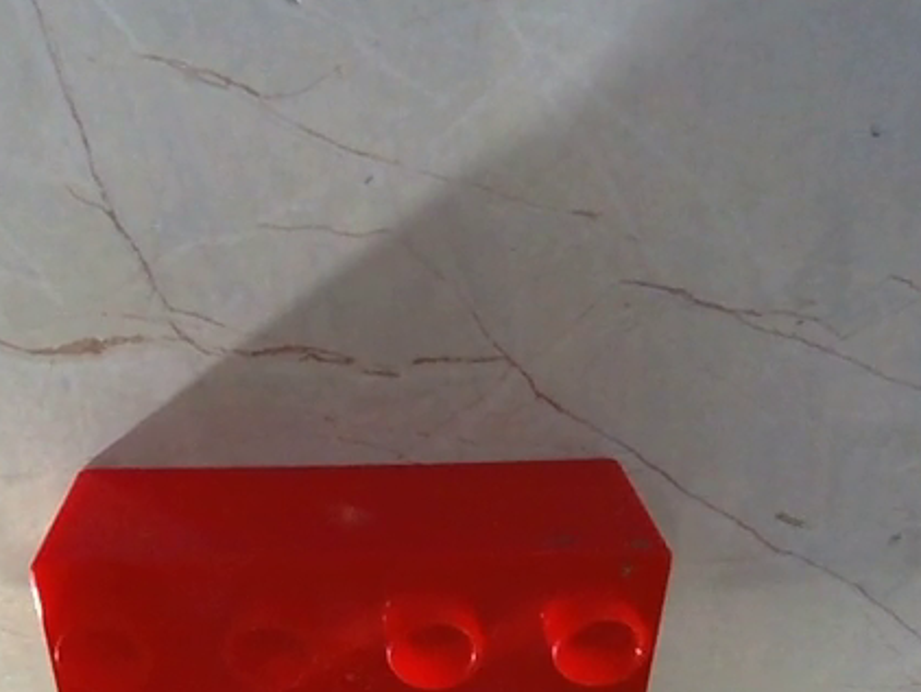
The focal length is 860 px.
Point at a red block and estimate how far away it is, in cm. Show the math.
Position in the image: (280, 634)
Edge pixels: (48, 638), (654, 627)
Span in pixels = sqrt((654 - 48)^2 + (638 - 627)^2) = 606 px
Real span: about 6.2 cm
Depth = focal length * real span / span in pixels = 860 * 6.2 / 606 = 8.8 cm
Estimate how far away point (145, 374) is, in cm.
9.5
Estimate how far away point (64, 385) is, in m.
0.096
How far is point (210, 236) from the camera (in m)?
0.089
